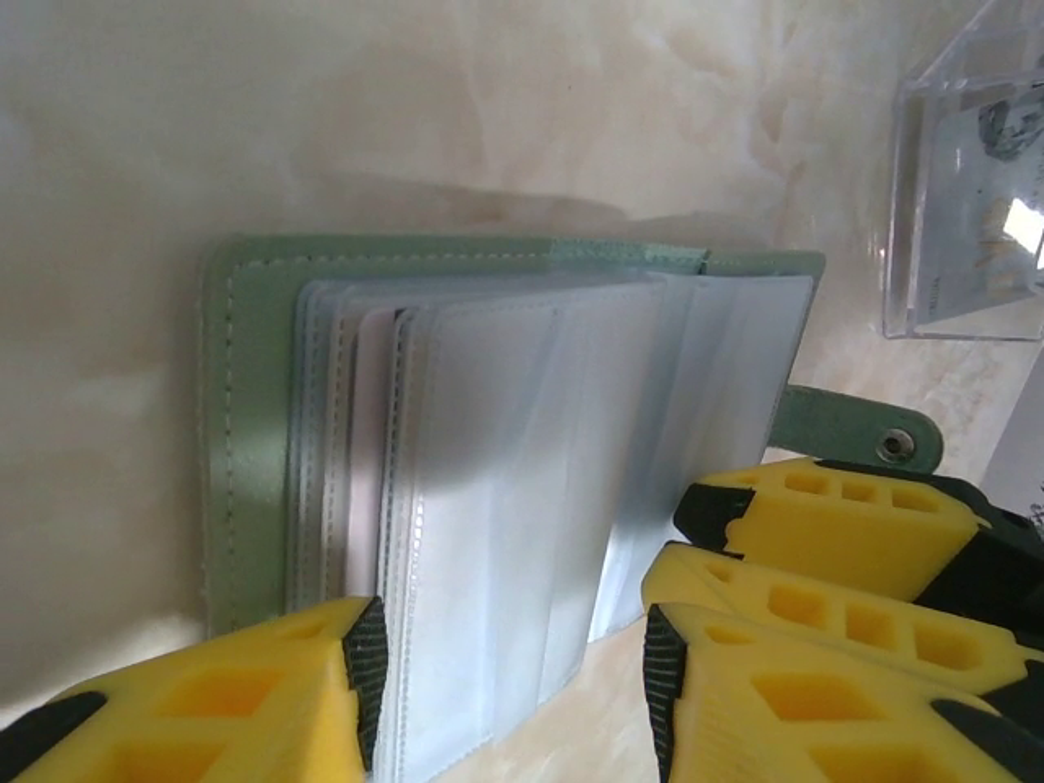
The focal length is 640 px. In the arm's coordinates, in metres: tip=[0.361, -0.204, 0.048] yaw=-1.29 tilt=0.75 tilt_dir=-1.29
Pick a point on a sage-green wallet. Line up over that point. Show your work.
Sage-green wallet: pixel (255, 278)
Going straight down, the gripper lands at: (456, 581)
Offset right in the image ≈ -0.018 m
Offset up in the image ≈ 0.050 m
Image right, in the arm's axes = (cos(yaw), sin(yaw)) = (cos(-1.29), sin(-1.29)) = (0.277, -0.961)
Image up, in the arm's axes = (-sin(yaw), cos(yaw)) = (0.961, 0.277)
Move = offset right × image right + offset up × image up = -0.018 × (0.277, -0.961) + 0.050 × (0.961, 0.277) = (0.043, 0.031) m
New position = tip + move = (0.361, -0.204) + (0.043, 0.031) = (0.404, -0.173) m
Distance to move = √(0.043² + 0.031²) = 0.053 m
Already lined up (within 0.02 m)? 0.053 ≥ 0.02, so no
